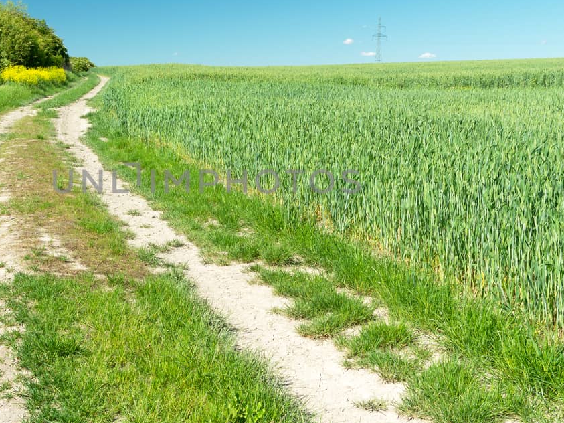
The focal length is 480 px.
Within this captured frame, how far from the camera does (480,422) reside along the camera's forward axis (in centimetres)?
349

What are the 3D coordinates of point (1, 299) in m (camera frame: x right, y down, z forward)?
(-2.91, 0.92, 4.65)

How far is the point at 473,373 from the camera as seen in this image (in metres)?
3.98

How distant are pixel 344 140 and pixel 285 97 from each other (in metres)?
10.6

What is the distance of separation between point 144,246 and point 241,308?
84.5 inches

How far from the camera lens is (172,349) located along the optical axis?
391 centimetres

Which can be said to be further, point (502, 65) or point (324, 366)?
point (502, 65)

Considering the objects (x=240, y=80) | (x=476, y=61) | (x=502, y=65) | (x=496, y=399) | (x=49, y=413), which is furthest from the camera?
(x=476, y=61)

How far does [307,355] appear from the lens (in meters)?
4.32

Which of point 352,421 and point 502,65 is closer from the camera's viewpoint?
point 352,421

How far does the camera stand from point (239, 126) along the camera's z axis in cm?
1105

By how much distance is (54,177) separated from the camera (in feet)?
31.6

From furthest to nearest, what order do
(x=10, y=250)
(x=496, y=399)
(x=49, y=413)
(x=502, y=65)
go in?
(x=502, y=65)
(x=10, y=250)
(x=496, y=399)
(x=49, y=413)

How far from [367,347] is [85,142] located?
12.8m

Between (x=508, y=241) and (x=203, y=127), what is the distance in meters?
8.40

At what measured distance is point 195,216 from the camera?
7881mm

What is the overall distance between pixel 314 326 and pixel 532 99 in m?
20.1

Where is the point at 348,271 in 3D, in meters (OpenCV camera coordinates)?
(0.70, 0.66, 5.65)

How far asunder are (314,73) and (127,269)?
150 ft

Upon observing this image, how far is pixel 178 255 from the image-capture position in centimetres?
644

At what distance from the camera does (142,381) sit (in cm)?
349

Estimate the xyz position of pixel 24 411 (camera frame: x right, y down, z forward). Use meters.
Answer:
(-1.79, 1.38, 3.18)

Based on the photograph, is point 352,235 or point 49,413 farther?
point 352,235
